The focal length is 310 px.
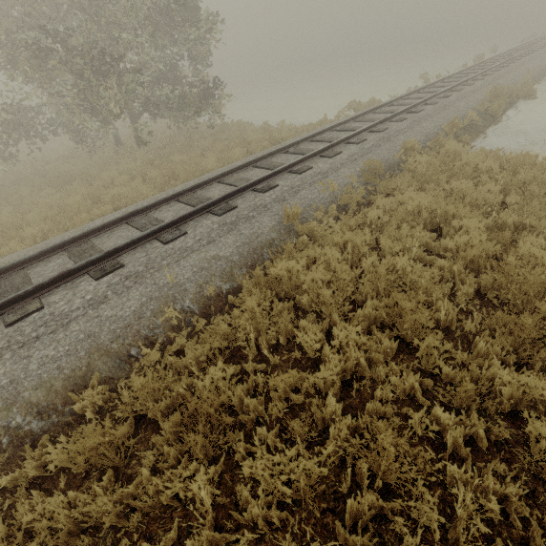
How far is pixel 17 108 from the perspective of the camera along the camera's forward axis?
551 inches

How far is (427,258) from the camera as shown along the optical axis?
534 cm

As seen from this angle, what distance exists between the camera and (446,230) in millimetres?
5762

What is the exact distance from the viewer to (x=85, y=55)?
35.2 feet

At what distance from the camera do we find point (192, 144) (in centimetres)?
1440

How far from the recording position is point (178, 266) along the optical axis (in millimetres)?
5766

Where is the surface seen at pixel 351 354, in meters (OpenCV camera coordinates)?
(0.99, 1.02, 3.80)

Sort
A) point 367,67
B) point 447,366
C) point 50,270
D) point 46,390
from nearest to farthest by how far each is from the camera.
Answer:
point 447,366 < point 46,390 < point 50,270 < point 367,67

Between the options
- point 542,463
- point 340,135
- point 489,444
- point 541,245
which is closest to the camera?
point 542,463

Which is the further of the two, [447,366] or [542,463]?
[447,366]

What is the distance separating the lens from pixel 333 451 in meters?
3.02

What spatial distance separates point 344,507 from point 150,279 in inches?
177

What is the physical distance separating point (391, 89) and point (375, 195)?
79.1 feet

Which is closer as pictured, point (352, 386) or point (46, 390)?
point (352, 386)

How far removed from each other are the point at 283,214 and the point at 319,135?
6420mm

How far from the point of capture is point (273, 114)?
898 inches

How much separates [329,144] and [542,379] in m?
8.23

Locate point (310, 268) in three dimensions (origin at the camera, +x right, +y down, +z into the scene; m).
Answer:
(0.66, -0.08, 5.26)

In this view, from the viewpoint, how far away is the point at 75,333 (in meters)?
4.70

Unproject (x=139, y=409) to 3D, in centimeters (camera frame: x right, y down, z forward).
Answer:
(-159, 163, 372)

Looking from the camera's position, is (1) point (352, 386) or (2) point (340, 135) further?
(2) point (340, 135)
